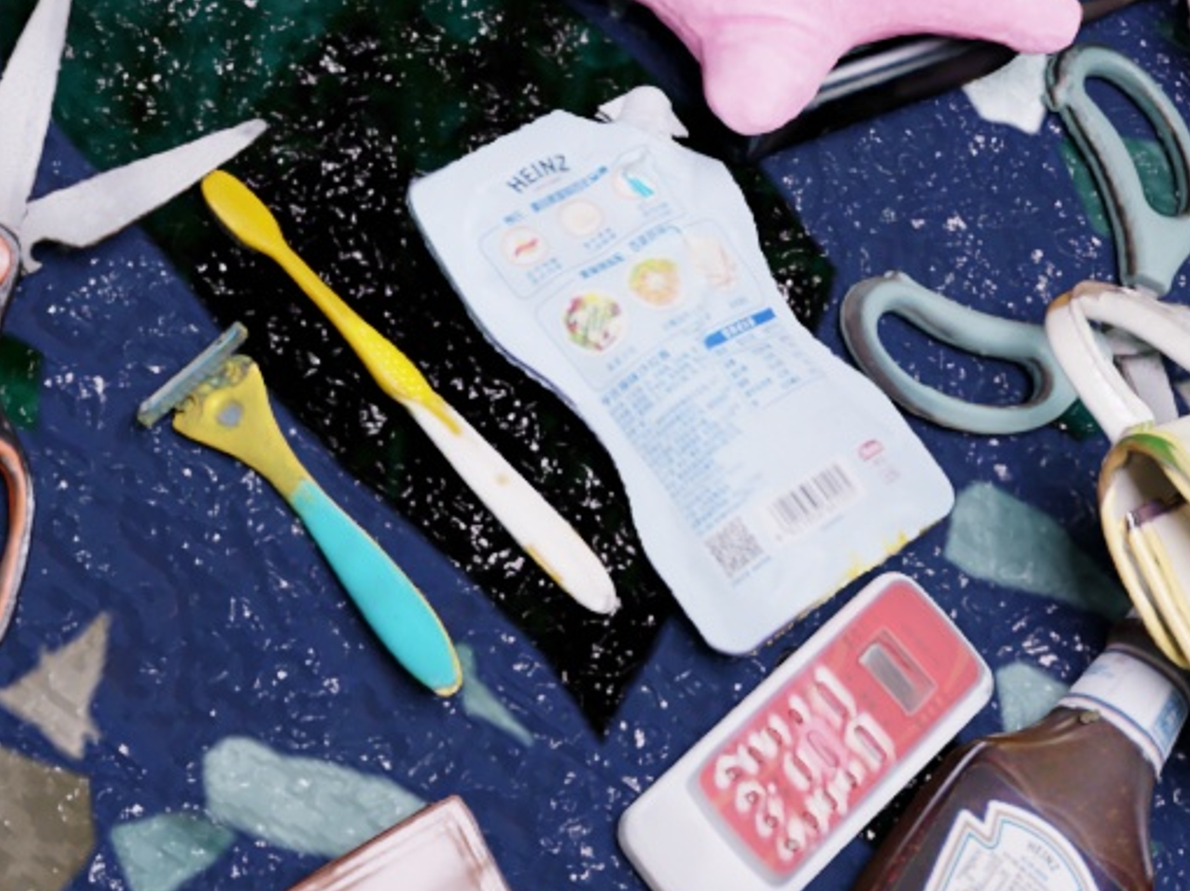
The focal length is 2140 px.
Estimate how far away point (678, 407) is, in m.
0.694
